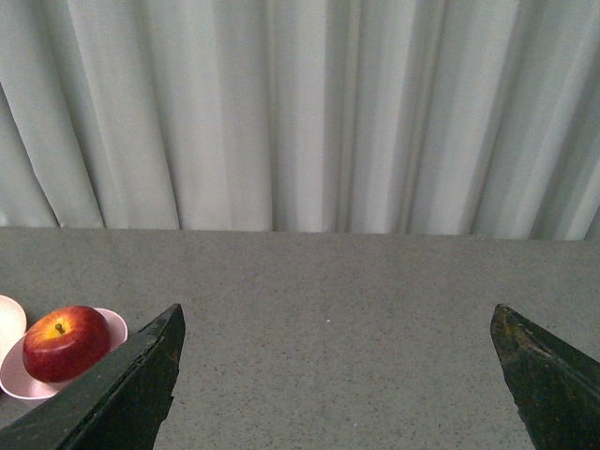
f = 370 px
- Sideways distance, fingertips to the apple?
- Left 9.6 inches.
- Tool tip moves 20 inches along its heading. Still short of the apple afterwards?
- No.
